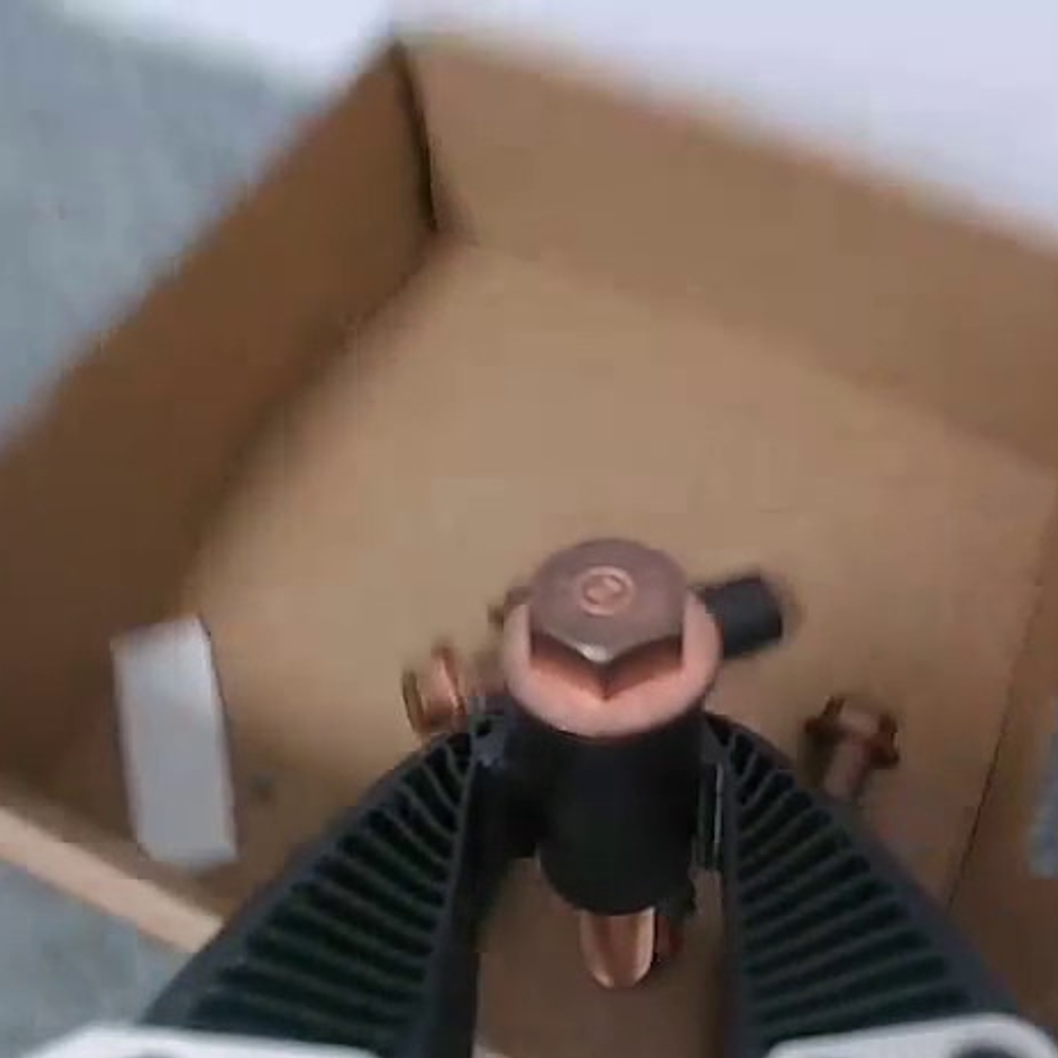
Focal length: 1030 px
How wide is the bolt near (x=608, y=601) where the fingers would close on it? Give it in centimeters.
Close to 1.5 cm.
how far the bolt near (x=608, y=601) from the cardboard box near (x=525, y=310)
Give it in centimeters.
approx 19.9 cm
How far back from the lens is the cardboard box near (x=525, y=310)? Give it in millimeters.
Roughly 286 mm.
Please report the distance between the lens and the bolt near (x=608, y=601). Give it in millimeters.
About 104 mm from the camera.
